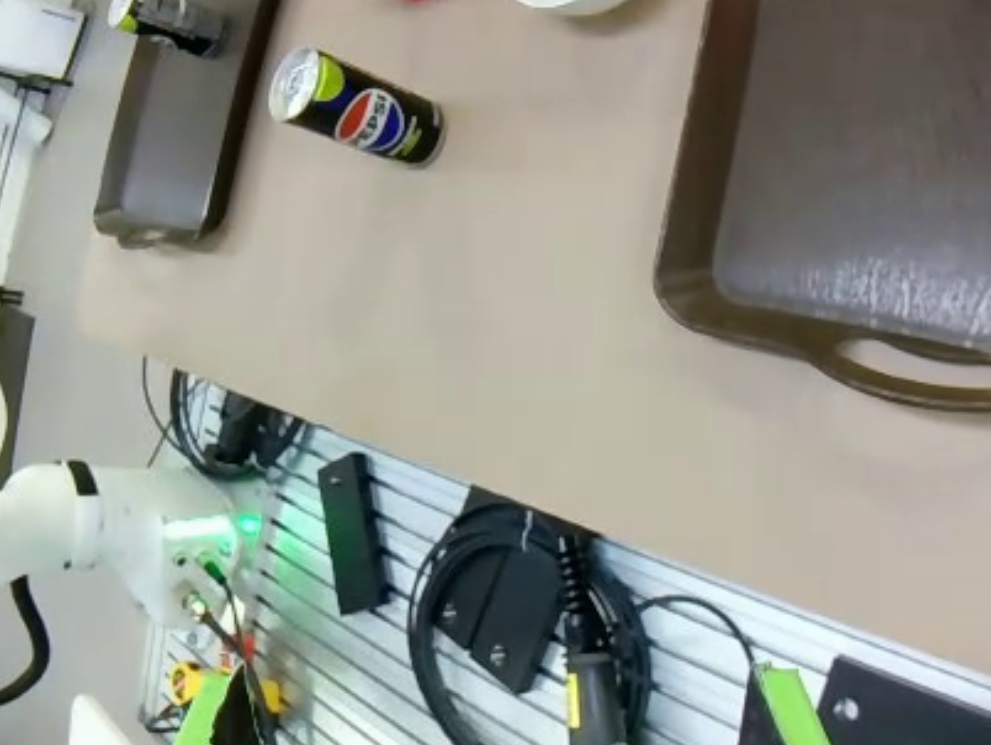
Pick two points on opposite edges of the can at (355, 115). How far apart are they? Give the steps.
Real size ≈ 4.9 cm
Edge pixels: (345, 144), (371, 74)
Apparent size = √((371 - 345)² + (144 - 74)²) = 75 px
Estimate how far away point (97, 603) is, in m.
3.024
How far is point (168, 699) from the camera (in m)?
1.085
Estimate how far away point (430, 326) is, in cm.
59.8
